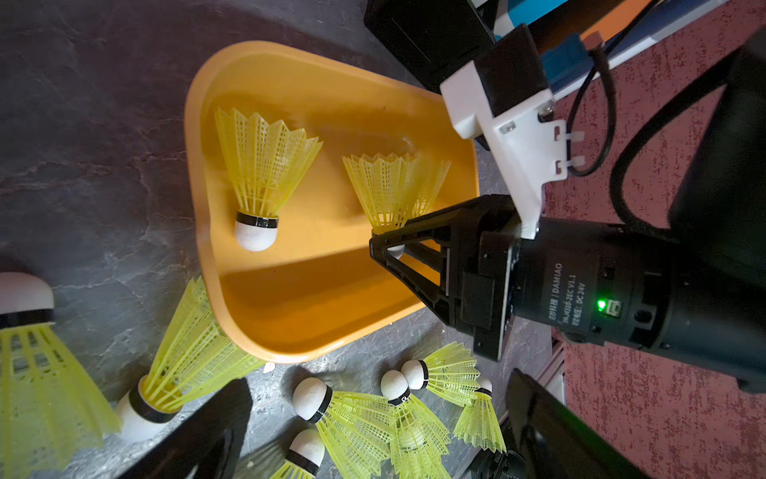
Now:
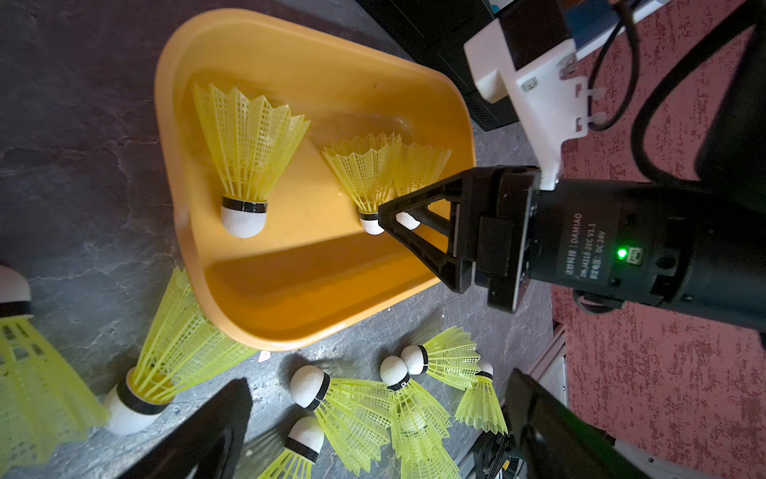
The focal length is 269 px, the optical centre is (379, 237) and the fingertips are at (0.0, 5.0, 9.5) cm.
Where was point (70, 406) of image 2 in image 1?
[87, 413]
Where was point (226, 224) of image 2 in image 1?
[239, 238]
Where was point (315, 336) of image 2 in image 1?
[320, 350]
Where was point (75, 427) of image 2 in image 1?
[92, 433]
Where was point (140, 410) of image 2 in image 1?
[150, 418]
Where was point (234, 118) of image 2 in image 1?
[253, 139]
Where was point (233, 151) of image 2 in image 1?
[250, 170]
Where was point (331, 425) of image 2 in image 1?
[332, 439]
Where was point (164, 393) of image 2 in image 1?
[174, 402]
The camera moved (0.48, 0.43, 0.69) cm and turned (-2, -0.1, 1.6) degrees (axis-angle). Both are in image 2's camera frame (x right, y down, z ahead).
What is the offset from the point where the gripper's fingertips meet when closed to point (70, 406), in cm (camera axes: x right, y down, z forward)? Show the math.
Match in image 1: (87, 413)
Lens distortion: small
With the camera's turn undone = (87, 413) rotated by (2, 0.1, -1.6) degrees = (99, 407)
Shift in x = 99 - 70 = 29 px
Pixels from centre = 99 - 379 = -280 px
Depth = (focal length · move right - pixels from centre · move ahead) / shift = (269 · 0.48 - (-280) · 0.69) / 29 = (129.12 - (-193.2)) / 29 = 322.32 / 29 = 11.1 cm
Right of the camera ≈ -12.8 cm
Down from the camera ≈ 6.5 cm
Offset = (right, down, depth) - fingertips = (-12.8, 6.5, 11.1) - (0.0, 5.0, 9.5) = (-12.8, 1.5, 1.6) cm
Between the fingers? no
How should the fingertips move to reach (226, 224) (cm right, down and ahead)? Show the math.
Match in image 1: (239, 238)
Lens distortion: small
With the camera's turn undone = (239, 238) rotated by (2, 0.1, -1.6) degrees = (240, 233)
Shift in x = 240 - 226 = 14 px
Pixels from centre = 240 - 379 = -139 px
Depth = (focal length · move right - pixels from centre · move ahead) / shift = (269 · 0.48 - (-139) · 0.69) / 14 = (129.12 - (-95.91)) / 14 = 225.03 / 14 = 16.1 cm
Right of the camera = (x - centre x) · depth / focal length = (226 - 379) · 16.1 / 269 = -9.2 cm
Down from the camera = (y - centre y) · depth / focal length = (224 - 237) · 16.1 / 269 = -0.8 cm
Offset = (right, down, depth) - fingertips = (-9.2, -0.8, 16.1) - (0.0, 5.0, 9.5) = (-9.2, -5.8, 6.6) cm
Between the fingers? no
